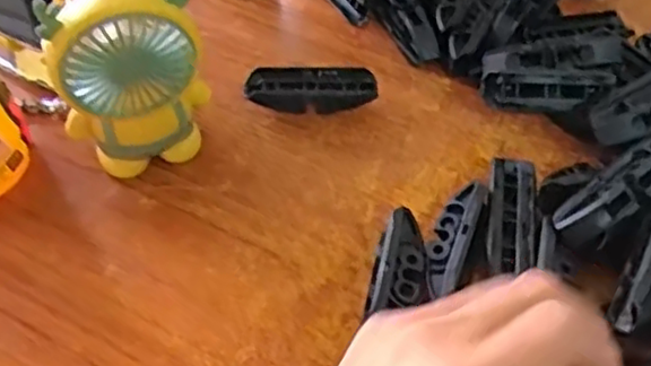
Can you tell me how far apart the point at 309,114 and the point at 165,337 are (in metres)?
0.15

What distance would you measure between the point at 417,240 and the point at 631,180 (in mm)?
103

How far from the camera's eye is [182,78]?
0.36m

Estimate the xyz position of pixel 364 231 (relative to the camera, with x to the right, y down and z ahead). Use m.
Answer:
(0.020, 0.024, 0.375)

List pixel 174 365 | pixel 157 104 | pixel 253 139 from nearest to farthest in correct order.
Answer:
pixel 174 365 → pixel 157 104 → pixel 253 139

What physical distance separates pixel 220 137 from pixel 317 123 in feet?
0.18

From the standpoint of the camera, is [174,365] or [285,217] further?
[285,217]

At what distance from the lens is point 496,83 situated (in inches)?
15.42

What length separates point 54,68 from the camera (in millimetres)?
327

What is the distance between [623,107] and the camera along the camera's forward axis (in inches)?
14.26

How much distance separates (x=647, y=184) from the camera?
0.34m

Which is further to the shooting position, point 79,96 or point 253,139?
point 253,139

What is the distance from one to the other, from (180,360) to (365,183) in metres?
0.13

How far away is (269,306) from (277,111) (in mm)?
123

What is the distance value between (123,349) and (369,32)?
242 mm

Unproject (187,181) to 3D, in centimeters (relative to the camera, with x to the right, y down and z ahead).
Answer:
(-7.3, -0.1, 39.6)

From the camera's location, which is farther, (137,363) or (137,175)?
(137,175)

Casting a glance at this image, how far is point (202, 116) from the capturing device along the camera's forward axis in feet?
1.36

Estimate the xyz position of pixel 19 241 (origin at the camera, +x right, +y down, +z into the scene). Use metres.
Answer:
(-0.147, 0.028, 0.365)

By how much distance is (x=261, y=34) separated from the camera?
1.560 feet

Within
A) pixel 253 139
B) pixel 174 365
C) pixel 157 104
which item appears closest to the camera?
pixel 174 365

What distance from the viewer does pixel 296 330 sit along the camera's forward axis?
34.1cm

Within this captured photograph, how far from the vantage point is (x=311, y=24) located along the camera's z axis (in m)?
0.47
